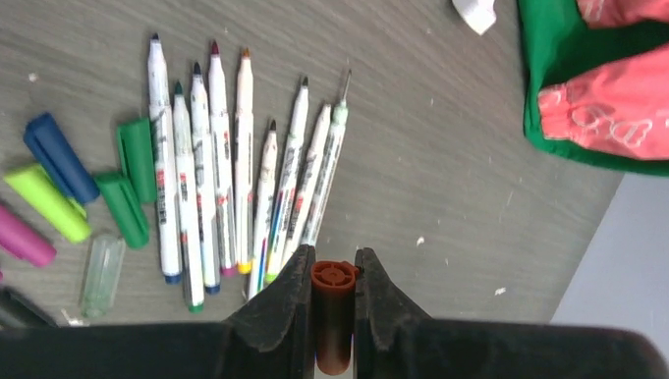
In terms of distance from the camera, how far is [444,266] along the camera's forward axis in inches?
17.42

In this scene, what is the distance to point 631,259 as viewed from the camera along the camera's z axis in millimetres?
713

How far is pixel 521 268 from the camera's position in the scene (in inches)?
22.81

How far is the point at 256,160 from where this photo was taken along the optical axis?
25.5cm

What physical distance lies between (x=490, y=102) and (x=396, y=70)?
13.5cm

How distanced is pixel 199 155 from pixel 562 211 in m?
0.555

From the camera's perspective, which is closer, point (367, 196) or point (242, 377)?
point (242, 377)

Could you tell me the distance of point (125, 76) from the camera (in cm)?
19.6

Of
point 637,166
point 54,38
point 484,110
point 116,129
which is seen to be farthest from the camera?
point 637,166

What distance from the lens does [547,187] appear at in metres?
0.541

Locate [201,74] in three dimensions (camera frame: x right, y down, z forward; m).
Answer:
(-0.067, -0.058, 0.217)

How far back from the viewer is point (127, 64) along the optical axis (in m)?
0.194

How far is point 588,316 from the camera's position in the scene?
73.9 centimetres

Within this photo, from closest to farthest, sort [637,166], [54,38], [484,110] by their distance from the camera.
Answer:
1. [54,38]
2. [484,110]
3. [637,166]

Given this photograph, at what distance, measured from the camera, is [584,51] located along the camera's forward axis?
451mm

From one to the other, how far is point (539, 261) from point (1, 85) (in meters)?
0.642

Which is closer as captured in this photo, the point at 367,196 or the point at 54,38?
the point at 54,38

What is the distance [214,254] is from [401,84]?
17.6 centimetres

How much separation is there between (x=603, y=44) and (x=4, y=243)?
540mm

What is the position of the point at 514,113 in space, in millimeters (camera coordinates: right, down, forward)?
(180, -76, 425)

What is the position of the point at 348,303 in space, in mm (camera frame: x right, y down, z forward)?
(3, 25, 90)

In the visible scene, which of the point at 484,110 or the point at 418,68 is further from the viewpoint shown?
the point at 484,110

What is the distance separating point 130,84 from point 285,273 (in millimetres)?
138
